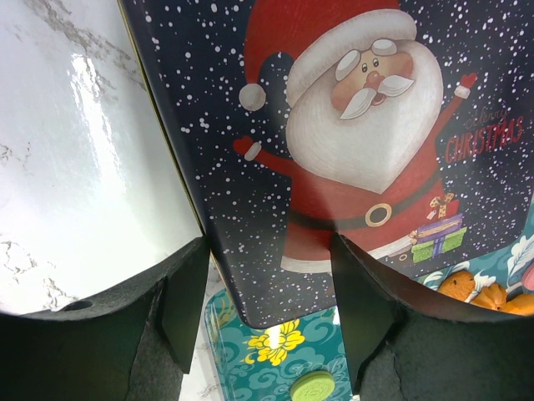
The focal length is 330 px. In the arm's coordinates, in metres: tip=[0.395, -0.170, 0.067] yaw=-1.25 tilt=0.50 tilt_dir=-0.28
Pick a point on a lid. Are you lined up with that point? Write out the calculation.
Lid: pixel (334, 167)
Spot straight below the gripper: (268, 243)
Error right in the picture ≈ 0.025 m
Error up in the picture ≈ 0.037 m
Picture right, in the arm's axes = (cos(yaw), sin(yaw)) = (cos(-1.25), sin(-1.25)) = (0.315, -0.949)
Picture up, in the arm's axes = (-sin(yaw), cos(yaw)) = (0.949, 0.315)
Move = error right × picture right + error up × picture up = 0.025 × (0.315, -0.949) + 0.037 × (0.949, 0.315) = (0.043, -0.012) m
New position = tip + move = (0.395, -0.170) + (0.043, -0.012) = (0.438, -0.182) m
Length of the move = √(0.043² + (-0.012)²) = 0.045 m
Lined up (within 0.02 m)? 0.045 ≥ 0.02, so no
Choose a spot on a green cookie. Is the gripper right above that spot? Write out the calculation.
Green cookie: pixel (313, 387)
Spot straight below the gripper: (268, 243)
Error right in the picture ≈ 0.059 m
Error up in the picture ≈ -0.209 m
Picture right, in the arm's axes = (cos(yaw), sin(yaw)) = (cos(-1.25), sin(-1.25)) = (0.315, -0.949)
Picture up, in the arm's axes = (-sin(yaw), cos(yaw)) = (0.949, 0.315)
Move = error right × picture right + error up × picture up = 0.059 × (0.315, -0.949) + (-0.209) × (0.949, 0.315) = (-0.180, -0.122) m
New position = tip + move = (0.395, -0.170) + (-0.180, -0.122) = (0.215, -0.292) m
Length of the move = √((-0.180)² + (-0.122)²) = 0.217 m
Lined up (within 0.02 m)? 0.217 ≥ 0.02, so no
